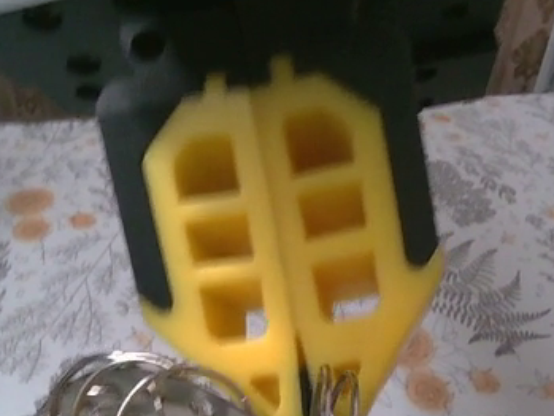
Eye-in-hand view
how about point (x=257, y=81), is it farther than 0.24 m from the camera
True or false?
false
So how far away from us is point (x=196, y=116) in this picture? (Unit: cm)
10.3 cm
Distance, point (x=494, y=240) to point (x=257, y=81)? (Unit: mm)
452 mm
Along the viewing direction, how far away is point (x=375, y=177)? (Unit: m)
0.100 m
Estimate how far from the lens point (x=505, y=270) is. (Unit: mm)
479 mm
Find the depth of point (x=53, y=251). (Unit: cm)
47.8 cm
